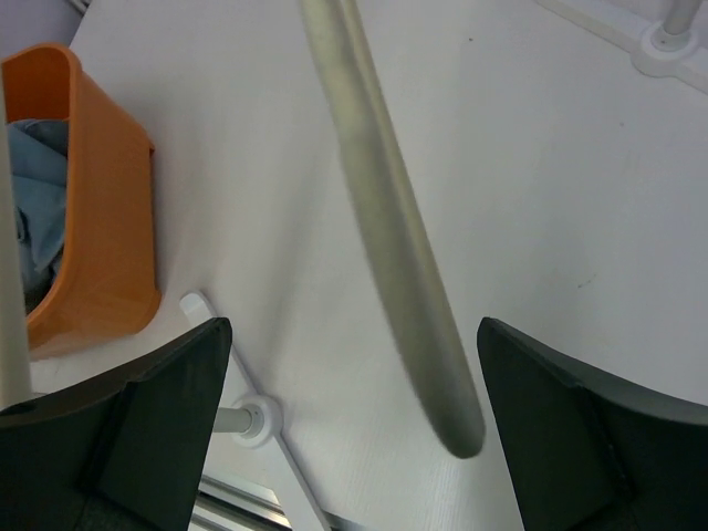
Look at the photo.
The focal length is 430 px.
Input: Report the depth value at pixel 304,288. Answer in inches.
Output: 21.2 inches.
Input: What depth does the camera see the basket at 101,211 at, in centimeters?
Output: 51.7 centimeters.
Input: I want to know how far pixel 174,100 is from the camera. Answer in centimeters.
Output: 70.1 centimeters.
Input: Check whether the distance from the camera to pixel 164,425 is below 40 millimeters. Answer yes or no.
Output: No.
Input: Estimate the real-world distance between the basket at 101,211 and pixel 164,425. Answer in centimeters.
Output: 50.6 centimeters.
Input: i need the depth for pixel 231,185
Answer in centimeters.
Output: 61.8 centimeters.
